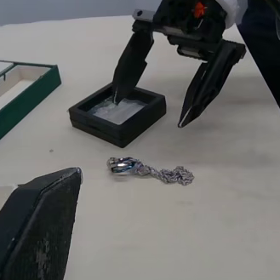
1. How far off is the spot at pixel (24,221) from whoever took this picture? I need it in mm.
68 millimetres from the camera.
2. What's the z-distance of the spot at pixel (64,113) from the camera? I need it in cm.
It's roughly 35.5 centimetres from the lens.
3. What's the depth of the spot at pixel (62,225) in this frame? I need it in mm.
87 millimetres or so.
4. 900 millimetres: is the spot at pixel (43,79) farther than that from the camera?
no
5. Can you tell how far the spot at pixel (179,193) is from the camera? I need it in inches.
Maybe 9.7 inches.
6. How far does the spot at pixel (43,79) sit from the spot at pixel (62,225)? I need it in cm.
Around 31.7 centimetres.
